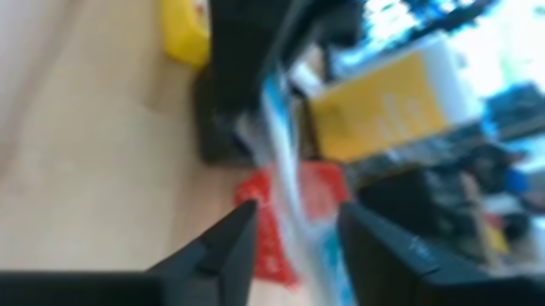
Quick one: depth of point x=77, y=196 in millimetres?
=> ~191 millimeters
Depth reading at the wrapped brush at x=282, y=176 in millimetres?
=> ~106 millimeters
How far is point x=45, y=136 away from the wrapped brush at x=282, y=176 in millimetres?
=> ~166 millimeters
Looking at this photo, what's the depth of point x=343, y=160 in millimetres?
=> ~410 millimeters
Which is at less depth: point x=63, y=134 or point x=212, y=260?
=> point x=212, y=260
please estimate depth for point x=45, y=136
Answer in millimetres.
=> ~188 millimeters
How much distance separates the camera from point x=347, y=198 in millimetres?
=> ~376 millimeters
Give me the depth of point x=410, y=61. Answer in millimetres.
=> ~332 millimeters
